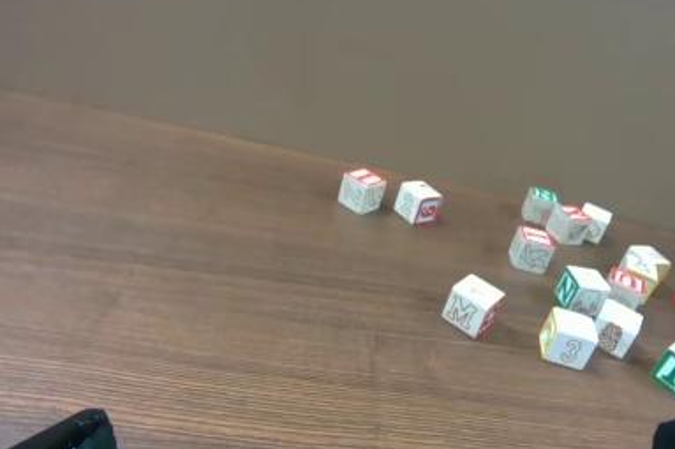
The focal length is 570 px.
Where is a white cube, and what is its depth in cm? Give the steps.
Position in the image: (568, 335)
Edge pixels: (541, 330), (595, 347)
Span in the image = √((595 − 541)² + (347 − 330)²) = 57 px
True span ≈ 3.8 cm
Depth = focal length × true span ÷ span in the image = 570 × 3.8 ÷ 57 = 38.0 cm
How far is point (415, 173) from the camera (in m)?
0.644
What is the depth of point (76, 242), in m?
0.374
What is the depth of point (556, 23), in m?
0.571
